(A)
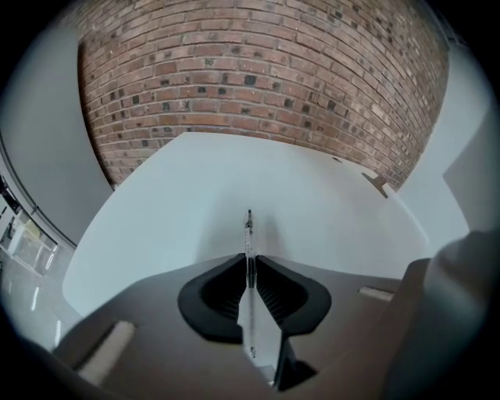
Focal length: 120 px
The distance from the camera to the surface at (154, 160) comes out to 25 centimetres.
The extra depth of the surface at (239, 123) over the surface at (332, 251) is 31 centimetres.
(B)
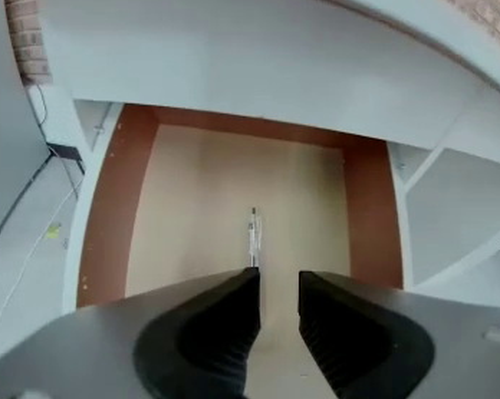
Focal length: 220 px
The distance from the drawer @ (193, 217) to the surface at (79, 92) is 18 centimetres.
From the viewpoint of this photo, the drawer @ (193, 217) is 26 centimetres away.
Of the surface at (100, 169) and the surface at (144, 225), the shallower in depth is the surface at (100, 169).
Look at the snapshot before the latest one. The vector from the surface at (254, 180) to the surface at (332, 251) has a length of 20 centimetres.
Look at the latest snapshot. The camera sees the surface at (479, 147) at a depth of 15 centimetres.
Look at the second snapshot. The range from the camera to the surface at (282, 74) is 11 centimetres.
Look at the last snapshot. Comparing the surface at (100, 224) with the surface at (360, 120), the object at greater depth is the surface at (100, 224).
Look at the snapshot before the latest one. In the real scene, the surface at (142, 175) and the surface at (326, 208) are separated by 41 centimetres, point to point.
